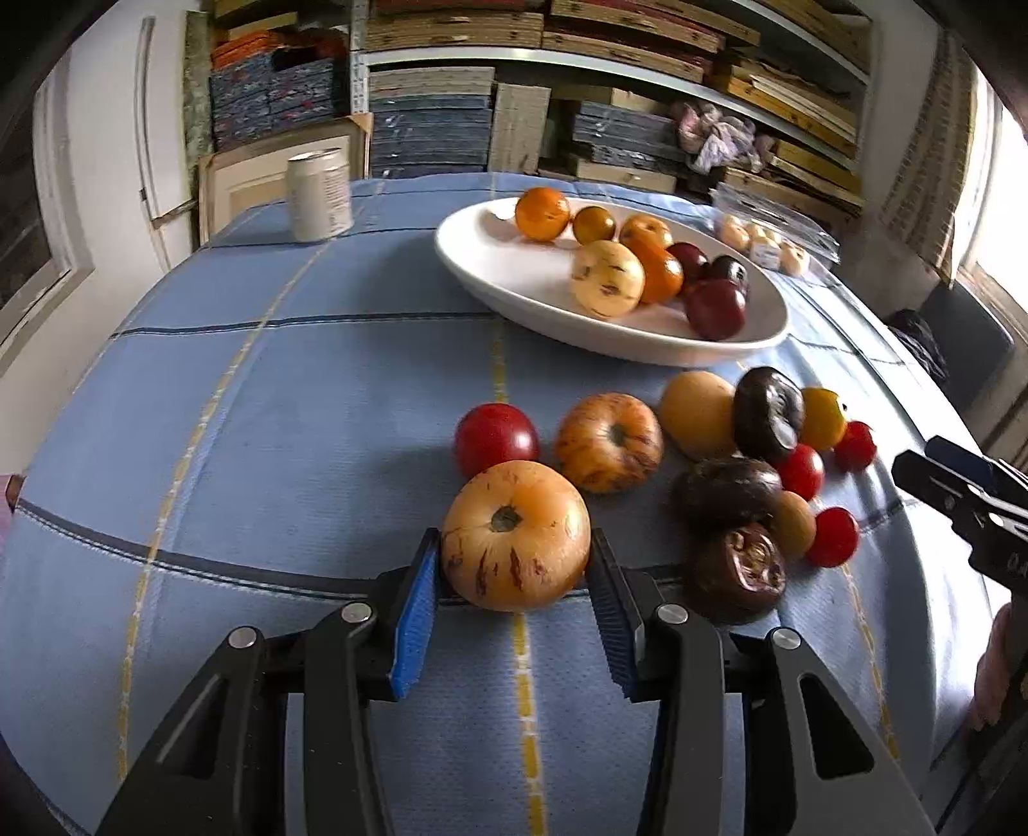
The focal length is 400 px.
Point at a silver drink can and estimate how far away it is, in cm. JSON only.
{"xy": [315, 175], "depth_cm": 26.1}
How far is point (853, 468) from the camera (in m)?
0.166
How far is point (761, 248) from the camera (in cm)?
36.8
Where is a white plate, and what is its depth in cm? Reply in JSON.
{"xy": [522, 280], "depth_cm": 25.7}
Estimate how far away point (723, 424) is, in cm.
15.1
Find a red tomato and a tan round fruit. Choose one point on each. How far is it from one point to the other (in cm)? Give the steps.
Red tomato: pixel (494, 433), depth ≈ 13.6 cm
Tan round fruit: pixel (515, 527), depth ≈ 10.8 cm
Difference in the image plane ≈ 2.7 cm
Depth difference = 13.6 - 10.8 = 2.8 cm
Straight-line distance = sqrt(difference in the image plane^2 + depth difference^2) = sqrt(2.7^2 + 2.8^2) = 3.9 cm
